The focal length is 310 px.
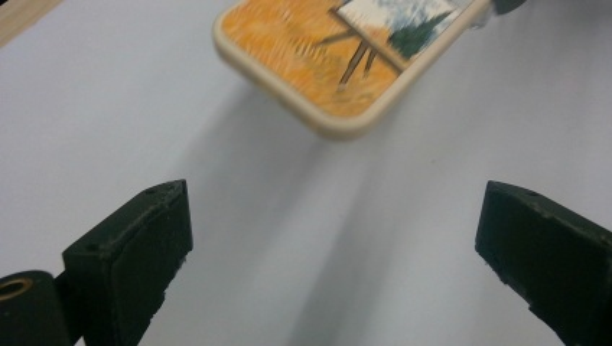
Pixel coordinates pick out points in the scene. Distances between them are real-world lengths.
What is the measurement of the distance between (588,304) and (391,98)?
8.0cm

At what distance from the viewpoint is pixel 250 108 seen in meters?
0.238

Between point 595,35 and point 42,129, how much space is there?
44.9cm

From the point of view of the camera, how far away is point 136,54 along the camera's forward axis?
26.9cm

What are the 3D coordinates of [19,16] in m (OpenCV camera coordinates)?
(-0.275, -0.150, 0.299)

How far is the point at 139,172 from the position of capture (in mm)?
216

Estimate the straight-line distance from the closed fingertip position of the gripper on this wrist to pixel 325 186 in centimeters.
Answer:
9.3

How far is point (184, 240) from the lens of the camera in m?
0.085

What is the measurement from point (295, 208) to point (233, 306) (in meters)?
0.068

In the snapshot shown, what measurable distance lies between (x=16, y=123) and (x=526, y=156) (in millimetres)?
374

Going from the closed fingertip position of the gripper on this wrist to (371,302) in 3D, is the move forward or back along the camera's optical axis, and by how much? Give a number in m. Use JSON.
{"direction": "forward", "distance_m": 0.061}

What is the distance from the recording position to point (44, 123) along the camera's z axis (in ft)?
0.779

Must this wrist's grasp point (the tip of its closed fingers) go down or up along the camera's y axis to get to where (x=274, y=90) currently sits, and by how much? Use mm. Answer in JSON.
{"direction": "up", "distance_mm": 39}

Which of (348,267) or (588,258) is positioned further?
(348,267)

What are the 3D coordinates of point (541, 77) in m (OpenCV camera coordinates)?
(0.184, -0.075, 0.243)

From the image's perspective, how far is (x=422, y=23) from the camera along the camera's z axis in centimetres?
13.0

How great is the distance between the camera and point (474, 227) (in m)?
0.192

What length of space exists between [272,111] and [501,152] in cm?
16.5

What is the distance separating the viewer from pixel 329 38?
127mm

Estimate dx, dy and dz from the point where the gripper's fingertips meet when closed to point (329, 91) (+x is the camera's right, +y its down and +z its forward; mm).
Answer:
(-1, -38, 3)

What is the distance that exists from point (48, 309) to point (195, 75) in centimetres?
23.1

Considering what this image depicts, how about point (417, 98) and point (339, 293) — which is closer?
point (339, 293)

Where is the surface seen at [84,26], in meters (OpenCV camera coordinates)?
(-0.205, -0.135, 0.286)

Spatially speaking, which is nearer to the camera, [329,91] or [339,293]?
[329,91]

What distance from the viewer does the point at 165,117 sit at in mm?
236

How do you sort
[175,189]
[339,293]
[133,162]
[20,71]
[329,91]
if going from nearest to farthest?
[175,189] → [329,91] → [339,293] → [133,162] → [20,71]

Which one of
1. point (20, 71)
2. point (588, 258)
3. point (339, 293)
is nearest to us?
point (588, 258)
